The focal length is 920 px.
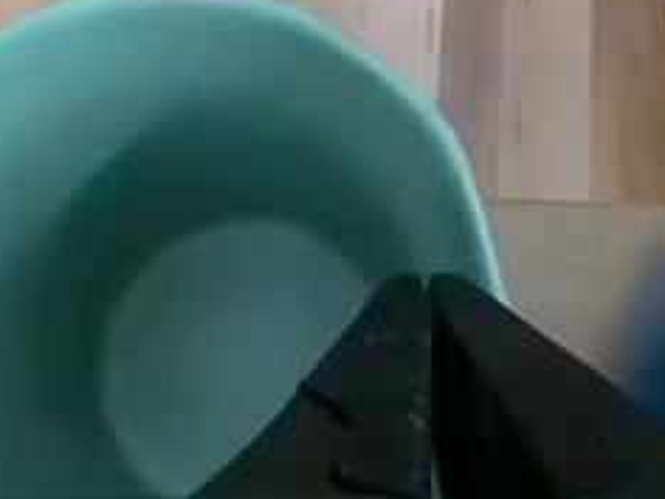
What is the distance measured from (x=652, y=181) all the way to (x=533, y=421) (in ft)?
0.654

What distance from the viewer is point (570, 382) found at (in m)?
0.077

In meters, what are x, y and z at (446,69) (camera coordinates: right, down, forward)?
(0.034, -0.053, 0.265)

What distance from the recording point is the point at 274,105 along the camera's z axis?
13.6cm

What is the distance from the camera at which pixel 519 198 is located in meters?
0.256

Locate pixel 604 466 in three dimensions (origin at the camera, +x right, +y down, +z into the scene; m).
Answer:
(0.019, 0.015, 0.064)

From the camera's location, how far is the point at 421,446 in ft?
0.222

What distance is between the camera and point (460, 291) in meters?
0.099

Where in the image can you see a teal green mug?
(116, 238)

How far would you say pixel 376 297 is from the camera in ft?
0.322

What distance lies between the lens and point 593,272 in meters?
0.205

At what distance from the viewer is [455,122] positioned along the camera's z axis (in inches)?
10.31
